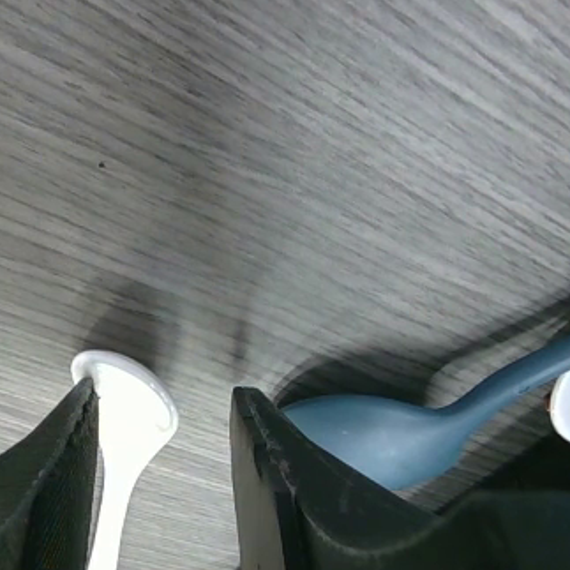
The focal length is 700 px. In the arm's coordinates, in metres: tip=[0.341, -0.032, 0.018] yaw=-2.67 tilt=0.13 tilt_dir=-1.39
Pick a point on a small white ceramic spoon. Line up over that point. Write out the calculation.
Small white ceramic spoon: pixel (138, 420)
Where the gripper would land: (169, 385)
Gap right in the image ≈ -0.007 m
Gap up in the image ≈ -0.011 m
Image right, in the arm's axes = (cos(yaw), sin(yaw)) = (cos(-2.67), sin(-2.67)) = (-0.891, -0.454)
Image up, in the arm's axes = (-sin(yaw), cos(yaw)) = (0.454, -0.891)
Move = gap right * image right + gap up * image up = -0.007 * (-0.891, -0.454) + (-0.011) * (0.454, -0.891) = (0.001, 0.013) m
Target = tip + move = (0.341, -0.032) + (0.001, 0.013) = (0.342, -0.019) m
Length of the move = sqrt(0.001^2 + 0.013^2) = 0.013 m
Lined up already (within 0.02 m)? 0.013 < 0.02, so yes
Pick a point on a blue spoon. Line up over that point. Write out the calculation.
Blue spoon: pixel (401, 443)
Where the gripper would land: (169, 385)
Gap right in the image ≈ 0.049 m
Gap up in the image ≈ -0.006 m
Image right, in the arm's axes = (cos(yaw), sin(yaw)) = (cos(-2.67), sin(-2.67)) = (-0.891, -0.454)
Image up, in the arm's axes = (-sin(yaw), cos(yaw)) = (0.454, -0.891)
Move = gap right * image right + gap up * image up = 0.049 * (-0.891, -0.454) + (-0.006) * (0.454, -0.891) = (-0.046, -0.017) m
Target = tip + move = (0.341, -0.032) + (-0.046, -0.017) = (0.295, -0.049) m
Length of the move = sqrt((-0.046)^2 + (-0.017)^2) = 0.049 m
Lined up already (within 0.02 m)? 0.049 >= 0.02, so no
